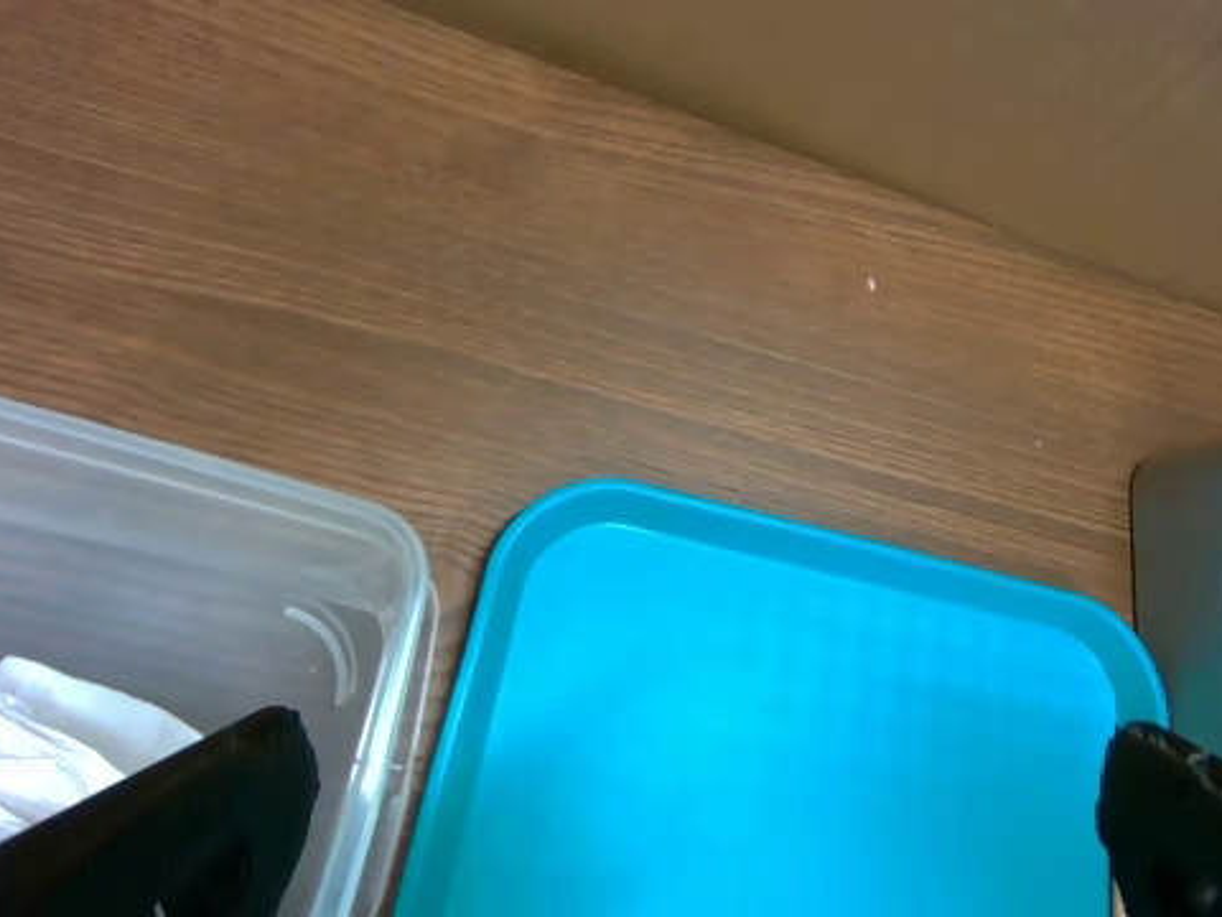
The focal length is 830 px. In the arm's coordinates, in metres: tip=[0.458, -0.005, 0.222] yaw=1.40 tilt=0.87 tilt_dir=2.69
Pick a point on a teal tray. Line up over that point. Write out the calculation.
Teal tray: pixel (785, 714)
Going straight down, the gripper lands at: (511, 768)
Error right in the image ≈ 0.106 m
Error up in the image ≈ 0.022 m
Image right, in the arm's axes = (cos(yaw), sin(yaw)) = (cos(1.40), sin(1.40)) = (0.170, 0.985)
Image up, in the arm's axes = (-sin(yaw), cos(yaw)) = (-0.985, 0.170)
Move = error right × image right + error up × image up = 0.106 × (0.170, 0.985) + 0.022 × (-0.985, 0.170) = (-0.004, 0.108) m
New position = tip + move = (0.458, -0.005) + (-0.004, 0.108) = (0.454, 0.103) m
Distance to move = √((-0.004)² + 0.108²) = 0.108 m
Lined up to begin with (within 0.02 m)? 0.108 ≥ 0.02, so no
